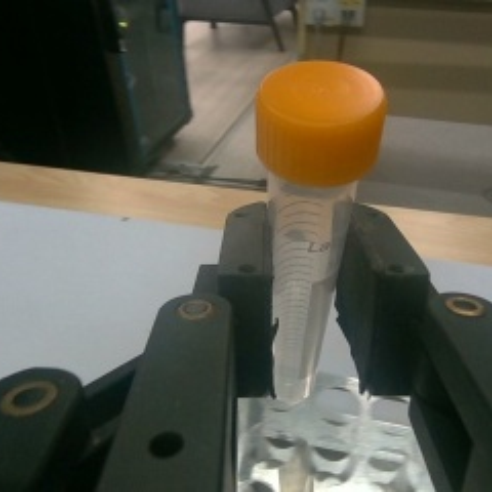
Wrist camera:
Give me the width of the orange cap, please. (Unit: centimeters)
1.7 cm
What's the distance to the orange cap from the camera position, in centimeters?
6.0 cm
